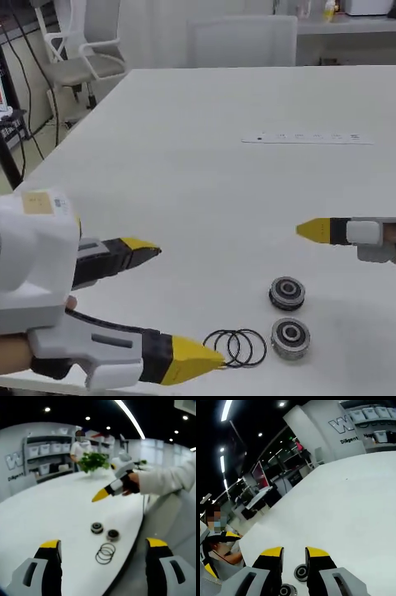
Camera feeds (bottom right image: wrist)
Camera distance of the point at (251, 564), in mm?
232 mm
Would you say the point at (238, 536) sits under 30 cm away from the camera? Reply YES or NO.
YES
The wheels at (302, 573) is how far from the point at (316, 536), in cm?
11.7 cm
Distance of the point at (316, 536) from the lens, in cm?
23.7 cm
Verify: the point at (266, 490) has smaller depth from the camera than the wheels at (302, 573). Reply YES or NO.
NO
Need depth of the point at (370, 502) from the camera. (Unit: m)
0.218 m
